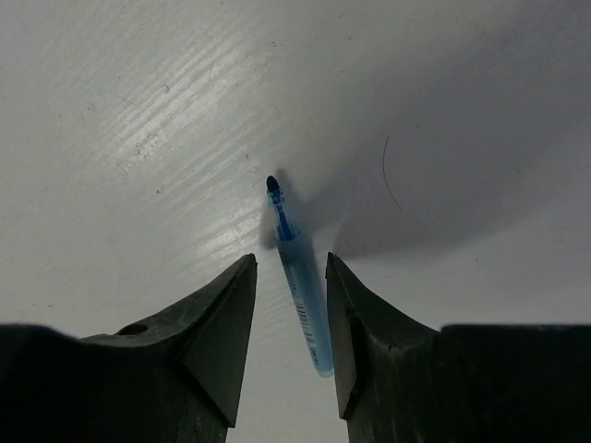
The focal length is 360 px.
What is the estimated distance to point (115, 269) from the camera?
0.592ft

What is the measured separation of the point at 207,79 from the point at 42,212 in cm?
10.7

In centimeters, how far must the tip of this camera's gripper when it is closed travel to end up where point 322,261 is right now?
1.8

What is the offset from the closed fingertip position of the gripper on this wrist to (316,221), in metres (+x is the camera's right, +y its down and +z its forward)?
(0.011, -0.017, 0.003)

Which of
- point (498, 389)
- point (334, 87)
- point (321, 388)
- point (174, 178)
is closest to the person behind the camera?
point (498, 389)

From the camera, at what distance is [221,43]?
4.89 inches

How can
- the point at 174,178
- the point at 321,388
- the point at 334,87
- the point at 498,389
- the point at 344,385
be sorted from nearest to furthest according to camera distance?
1. the point at 498,389
2. the point at 344,385
3. the point at 334,87
4. the point at 174,178
5. the point at 321,388

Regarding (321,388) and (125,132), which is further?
(321,388)

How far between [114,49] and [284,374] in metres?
0.172

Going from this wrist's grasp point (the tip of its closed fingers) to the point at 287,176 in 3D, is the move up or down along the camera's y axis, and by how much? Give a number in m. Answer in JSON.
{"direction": "up", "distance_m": 0.035}

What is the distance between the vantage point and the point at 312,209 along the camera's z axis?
0.490 ft

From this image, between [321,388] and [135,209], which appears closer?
[135,209]

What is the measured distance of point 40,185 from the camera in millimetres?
162

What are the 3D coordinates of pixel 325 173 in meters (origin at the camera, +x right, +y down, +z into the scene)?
(0.009, -0.018, 0.141)

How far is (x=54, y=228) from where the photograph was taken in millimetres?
173

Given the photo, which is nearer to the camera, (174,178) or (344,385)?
(344,385)

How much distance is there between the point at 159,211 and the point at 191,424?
105 millimetres

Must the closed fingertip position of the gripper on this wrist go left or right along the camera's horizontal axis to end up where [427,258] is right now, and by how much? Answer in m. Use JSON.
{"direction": "right", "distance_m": 0.058}

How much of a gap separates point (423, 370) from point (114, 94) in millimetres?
144

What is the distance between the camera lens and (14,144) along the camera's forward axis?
154mm

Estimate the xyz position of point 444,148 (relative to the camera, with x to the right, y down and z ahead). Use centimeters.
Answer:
(5.1, -2.6, 13.0)

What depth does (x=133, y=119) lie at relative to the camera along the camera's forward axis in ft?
0.464

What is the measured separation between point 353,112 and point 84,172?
0.117 metres

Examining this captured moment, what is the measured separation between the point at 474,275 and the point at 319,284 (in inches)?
2.62

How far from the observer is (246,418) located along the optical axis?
22.4 centimetres

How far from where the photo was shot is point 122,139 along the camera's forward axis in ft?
0.480

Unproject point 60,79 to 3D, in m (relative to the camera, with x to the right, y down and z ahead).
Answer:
(-0.093, -0.054, 0.138)
